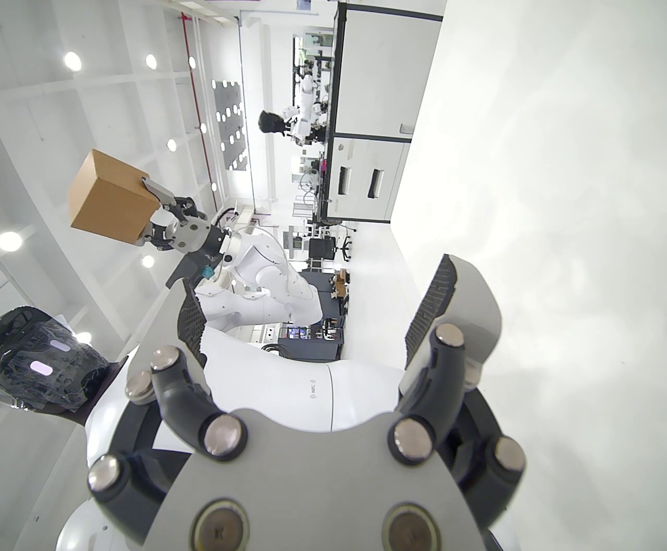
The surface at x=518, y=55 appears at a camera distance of 30.5 centimeters.
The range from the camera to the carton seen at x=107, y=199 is 32.1 centimeters.
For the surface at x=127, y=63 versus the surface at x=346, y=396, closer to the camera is the surface at x=346, y=396.
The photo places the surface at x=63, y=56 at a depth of 311.8 centimeters.
